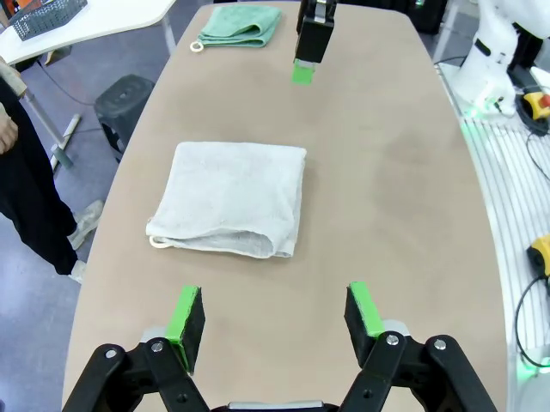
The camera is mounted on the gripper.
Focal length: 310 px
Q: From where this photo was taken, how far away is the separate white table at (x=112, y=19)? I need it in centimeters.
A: About 76.7 cm from the camera.
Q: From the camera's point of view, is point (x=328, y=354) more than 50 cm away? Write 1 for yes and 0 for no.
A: 0
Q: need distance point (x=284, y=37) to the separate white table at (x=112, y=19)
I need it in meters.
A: roughly 0.600 m
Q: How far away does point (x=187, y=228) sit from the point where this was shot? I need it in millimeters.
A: About 408 mm.
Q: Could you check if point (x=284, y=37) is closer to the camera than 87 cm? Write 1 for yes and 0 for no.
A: 1
